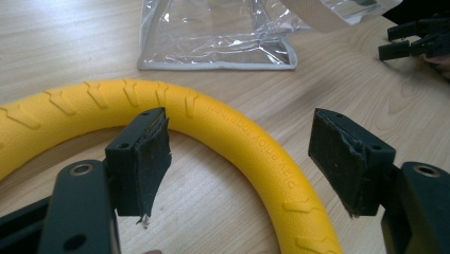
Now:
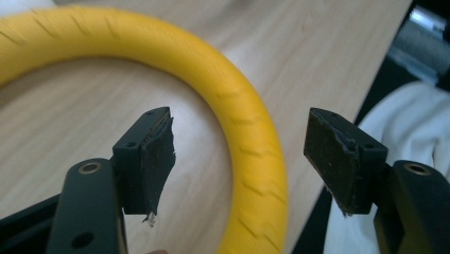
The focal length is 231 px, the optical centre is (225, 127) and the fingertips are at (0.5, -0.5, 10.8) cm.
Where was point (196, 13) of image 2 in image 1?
[262, 103]
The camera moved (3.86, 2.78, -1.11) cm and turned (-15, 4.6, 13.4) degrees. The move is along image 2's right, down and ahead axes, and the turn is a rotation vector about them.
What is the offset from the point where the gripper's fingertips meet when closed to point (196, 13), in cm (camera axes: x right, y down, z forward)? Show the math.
Match in image 1: (262, 103)
Lens distortion: small
Corrected for the turn = (262, 103) rotated by (15, -4.6, -13.4) degrees = (231, 33)
Parallax in x = 231 − 196 = 35 px
Pixels from centre = 231 − 225 = 6 px
Depth = (focal length × move right − pixels from centre × move ahead) / parallax = (231 × 3.86 − 6 × (-1.11)) / 35 = (891.66 − (-6.66)) / 35 = 898.32 / 35 = 25.7 cm
Right of the camera = (x − centre x) × depth / focal length = (196 − 225) × 25.7 / 231 = -3.2 cm
Down from the camera = (y − centre y) × depth / focal length = (13 − 127) × 25.7 / 231 = -12.7 cm
From the fingertips = (right, down, depth) − fingertips = (-3.2, -12.7, 25.7) − (0.5, -0.5, 10.8) = (-3.7, -12.2, 14.9) cm
Between the fingers? no
